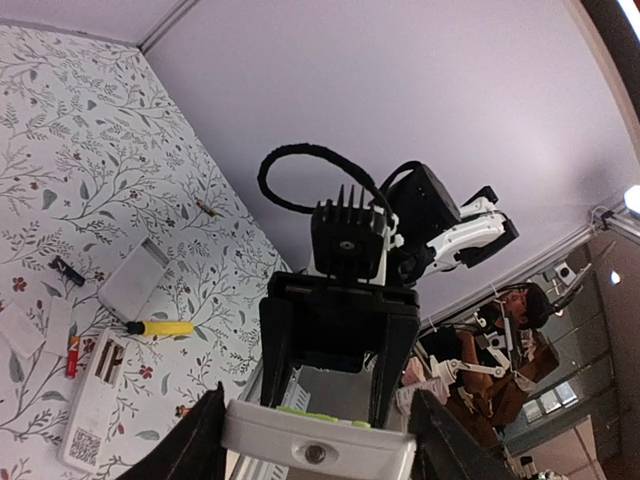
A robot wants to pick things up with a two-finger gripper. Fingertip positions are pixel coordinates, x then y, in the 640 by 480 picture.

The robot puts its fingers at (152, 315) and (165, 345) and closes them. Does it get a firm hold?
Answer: Yes

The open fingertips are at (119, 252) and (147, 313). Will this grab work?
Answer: Yes

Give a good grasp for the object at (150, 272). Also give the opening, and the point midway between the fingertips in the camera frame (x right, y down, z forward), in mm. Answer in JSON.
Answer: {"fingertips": [[114, 256], [151, 305]], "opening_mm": 77, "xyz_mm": [-228, 57, 378]}

